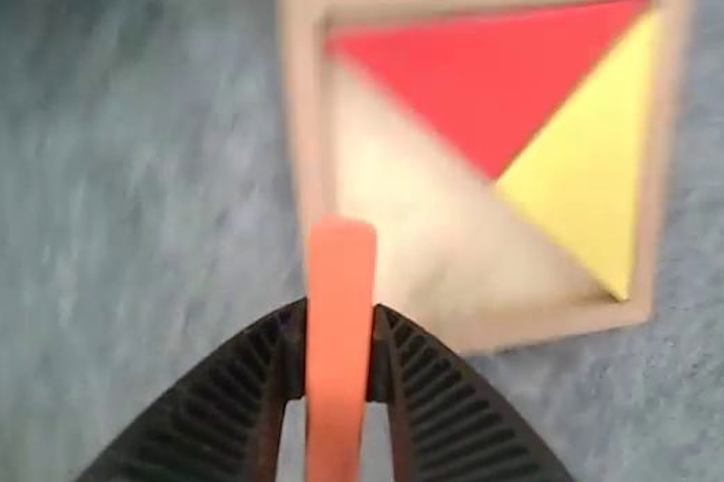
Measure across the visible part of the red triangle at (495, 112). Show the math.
Physical size ≈ 4.8 cm
Opposite edges: (486, 14), (502, 172)
Size in pixels = sqrt((502 - 486)^2 + (172 - 14)^2) = 159 px
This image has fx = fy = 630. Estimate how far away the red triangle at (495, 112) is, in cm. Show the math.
Depth = focal length * physical size / size in pixels = 630 * 4.8 / 159 = 19.0 cm
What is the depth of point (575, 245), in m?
0.212
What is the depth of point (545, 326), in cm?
22.1
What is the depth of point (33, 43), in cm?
17.3
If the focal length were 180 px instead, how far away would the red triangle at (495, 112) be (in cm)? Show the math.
Depth = focal length * physical size / size in pixels = 180 * 4.8 / 159 = 5.4 cm
